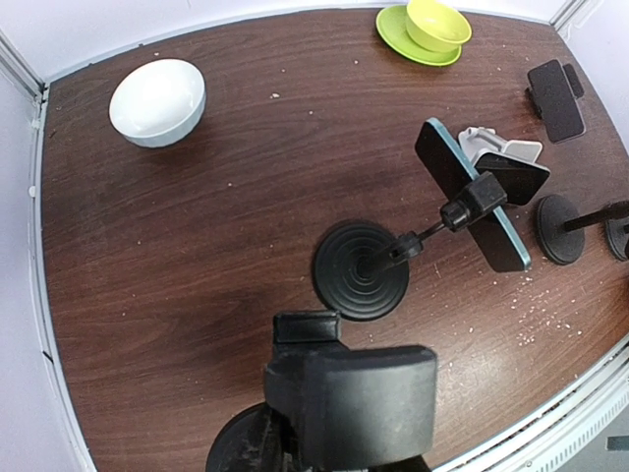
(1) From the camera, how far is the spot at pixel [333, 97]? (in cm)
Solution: 42.6 centimetres from the camera.
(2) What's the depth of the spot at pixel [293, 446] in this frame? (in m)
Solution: Estimated at 0.069 metres.
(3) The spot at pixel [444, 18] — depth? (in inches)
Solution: Depth: 17.9 inches.
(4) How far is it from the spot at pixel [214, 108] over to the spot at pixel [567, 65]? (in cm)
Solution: approx 57.9 centimetres
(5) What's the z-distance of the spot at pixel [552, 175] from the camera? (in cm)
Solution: Estimated at 45.4 centimetres.
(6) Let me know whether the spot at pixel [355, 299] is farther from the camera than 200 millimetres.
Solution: yes
